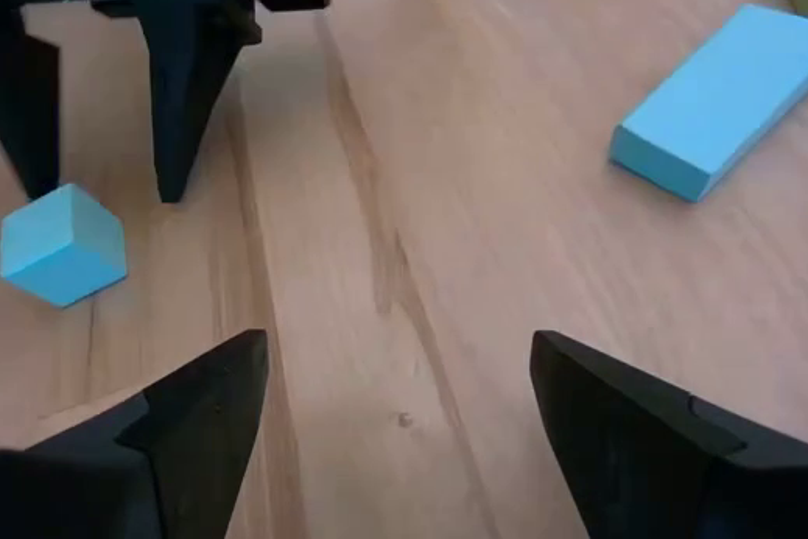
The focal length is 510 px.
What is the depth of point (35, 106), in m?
0.208
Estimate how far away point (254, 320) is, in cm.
17.1
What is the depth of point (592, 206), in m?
0.154
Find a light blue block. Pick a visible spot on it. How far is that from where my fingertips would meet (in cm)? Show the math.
Where the fingertips would meet: pixel (399, 346), depth ≈ 10.9 cm
Light blue block: pixel (730, 92), depth ≈ 14.2 cm
Ahead = object depth − fingertip depth = 14.2 − 10.9 = 3.3 cm
Right of the fingertips ≈ 9.7 cm
Down from the fingertips ≈ -6.6 cm
Total distance = √(ahead² + right² + down²) = √(3.3² + 9.7² + (-6.6)²) = 12.2 cm
